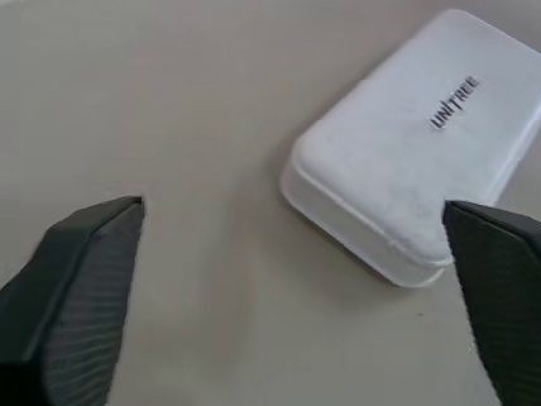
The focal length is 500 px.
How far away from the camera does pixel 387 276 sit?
0.191 meters

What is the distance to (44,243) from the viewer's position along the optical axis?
0.071 metres

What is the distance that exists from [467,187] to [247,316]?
98 mm

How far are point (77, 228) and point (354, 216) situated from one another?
0.130 metres

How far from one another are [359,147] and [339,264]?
1.85 inches

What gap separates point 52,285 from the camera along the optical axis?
0.210 feet

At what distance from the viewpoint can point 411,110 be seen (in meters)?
0.211

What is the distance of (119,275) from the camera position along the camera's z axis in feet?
0.271

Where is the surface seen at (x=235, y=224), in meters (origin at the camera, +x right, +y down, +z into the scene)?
(-0.014, 0.008, 0.200)

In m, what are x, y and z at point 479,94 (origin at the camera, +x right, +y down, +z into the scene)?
(0.095, -0.050, 0.226)

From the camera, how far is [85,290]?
68 millimetres

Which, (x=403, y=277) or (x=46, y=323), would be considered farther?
(x=403, y=277)

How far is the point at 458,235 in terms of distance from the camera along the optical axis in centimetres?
9.6

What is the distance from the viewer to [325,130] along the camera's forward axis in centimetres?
20.1

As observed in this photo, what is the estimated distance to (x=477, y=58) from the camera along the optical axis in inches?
9.53

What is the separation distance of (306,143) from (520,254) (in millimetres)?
131

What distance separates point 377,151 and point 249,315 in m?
0.081

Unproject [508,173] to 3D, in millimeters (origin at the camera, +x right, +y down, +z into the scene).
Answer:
(100, -12, 210)
